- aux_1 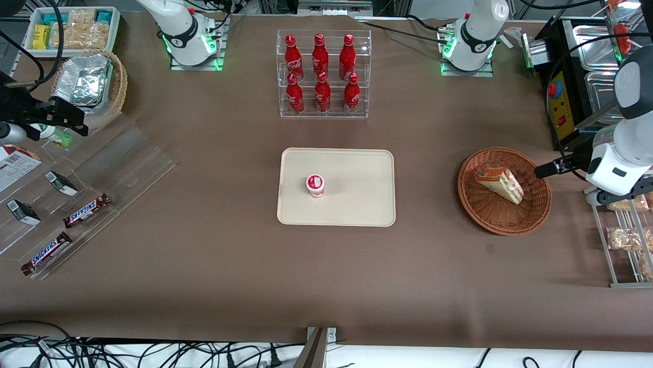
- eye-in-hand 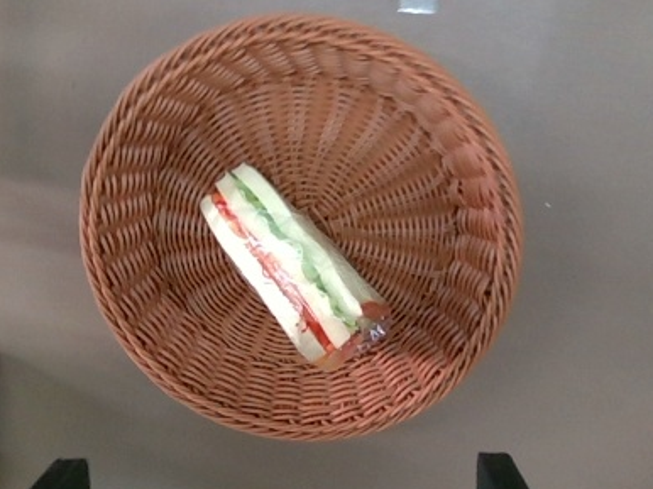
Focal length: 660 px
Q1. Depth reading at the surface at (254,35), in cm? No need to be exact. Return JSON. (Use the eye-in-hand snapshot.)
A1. {"value_cm": 40}

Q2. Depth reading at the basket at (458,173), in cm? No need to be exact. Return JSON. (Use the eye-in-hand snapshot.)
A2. {"value_cm": 45}

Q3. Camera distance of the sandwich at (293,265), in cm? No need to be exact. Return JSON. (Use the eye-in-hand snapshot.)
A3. {"value_cm": 41}

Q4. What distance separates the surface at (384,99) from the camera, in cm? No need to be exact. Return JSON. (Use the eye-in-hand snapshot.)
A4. {"value_cm": 45}

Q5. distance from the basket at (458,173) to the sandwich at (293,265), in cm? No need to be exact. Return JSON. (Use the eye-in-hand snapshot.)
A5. {"value_cm": 13}

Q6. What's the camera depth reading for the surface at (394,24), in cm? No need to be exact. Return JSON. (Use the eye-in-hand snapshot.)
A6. {"value_cm": 45}

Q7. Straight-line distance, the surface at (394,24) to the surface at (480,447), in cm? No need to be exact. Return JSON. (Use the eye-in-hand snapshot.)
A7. {"value_cm": 34}

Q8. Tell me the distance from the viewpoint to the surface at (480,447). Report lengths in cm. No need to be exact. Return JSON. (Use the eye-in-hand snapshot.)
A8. {"value_cm": 54}

